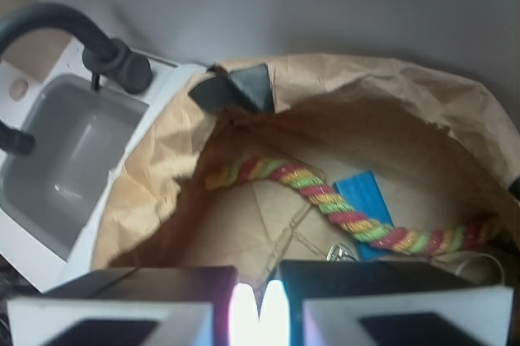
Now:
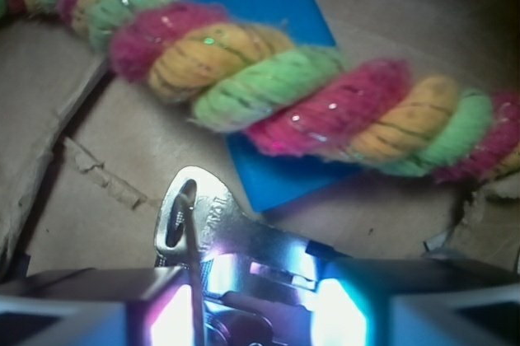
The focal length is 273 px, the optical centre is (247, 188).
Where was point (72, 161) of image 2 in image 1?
[296, 236]
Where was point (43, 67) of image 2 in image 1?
[284, 201]
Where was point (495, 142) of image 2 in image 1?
[430, 248]
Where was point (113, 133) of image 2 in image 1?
[310, 228]
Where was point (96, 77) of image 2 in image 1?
[306, 209]
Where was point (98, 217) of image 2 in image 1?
[304, 256]
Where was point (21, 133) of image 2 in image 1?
[276, 224]
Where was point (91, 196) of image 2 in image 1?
[302, 249]
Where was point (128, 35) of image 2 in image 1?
[339, 216]
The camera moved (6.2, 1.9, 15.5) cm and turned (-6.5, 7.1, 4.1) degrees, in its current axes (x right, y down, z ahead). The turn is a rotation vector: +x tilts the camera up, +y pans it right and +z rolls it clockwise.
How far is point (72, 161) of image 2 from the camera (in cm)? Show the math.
In image 1: (296, 236)
Lens distortion: too large to triangulate
Estimated depth ≈ 7.3 cm
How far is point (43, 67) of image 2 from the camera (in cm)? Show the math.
In image 1: (284, 201)
Lens distortion: too large to triangulate
Estimated depth ≈ 7.4 cm
